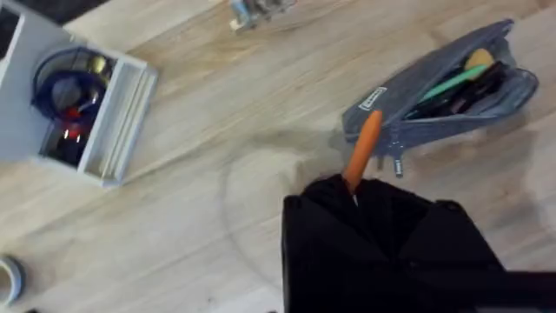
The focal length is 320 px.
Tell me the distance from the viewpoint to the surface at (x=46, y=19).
around 40.2 cm
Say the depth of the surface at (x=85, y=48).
around 45.0 cm
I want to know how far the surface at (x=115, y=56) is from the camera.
around 45.1 cm
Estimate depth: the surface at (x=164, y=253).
around 48.0 cm
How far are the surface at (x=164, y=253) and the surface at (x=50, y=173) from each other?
around 22.4 cm
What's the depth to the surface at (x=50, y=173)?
around 50.1 cm
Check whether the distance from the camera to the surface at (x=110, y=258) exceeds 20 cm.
yes
